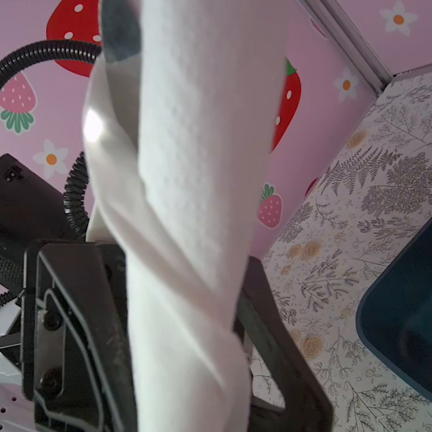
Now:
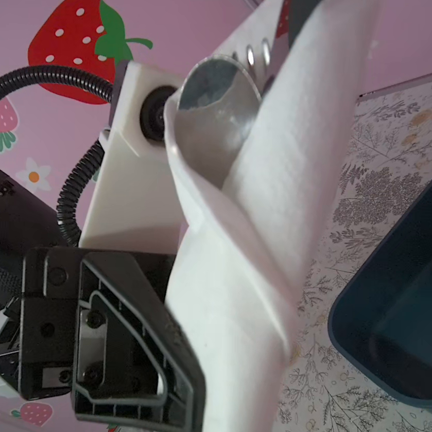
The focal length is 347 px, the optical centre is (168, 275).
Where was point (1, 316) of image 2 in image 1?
[13, 306]
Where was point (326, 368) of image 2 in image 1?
[351, 364]
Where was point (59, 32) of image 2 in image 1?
[79, 7]
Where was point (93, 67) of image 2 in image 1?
hidden
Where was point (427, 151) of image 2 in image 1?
out of view
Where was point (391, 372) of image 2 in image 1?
[423, 371]
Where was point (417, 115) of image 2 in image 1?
out of view
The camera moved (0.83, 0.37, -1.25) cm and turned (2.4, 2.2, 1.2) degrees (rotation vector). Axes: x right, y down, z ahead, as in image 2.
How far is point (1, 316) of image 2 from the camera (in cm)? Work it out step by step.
Match in image 1: (13, 306)
Lens distortion: small
Without the rotation = (13, 306) rotated by (-2.4, -2.2, -1.2) degrees = (-3, 325)
Disparity in y = 325 - 316 = 9 px, too small to triangulate
Estimated depth: about 27.4 cm
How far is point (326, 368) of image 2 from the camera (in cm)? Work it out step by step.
Match in image 1: (351, 364)
Lens distortion: small, but non-square pixels can throw off triangulation
Estimated depth: about 44.5 cm
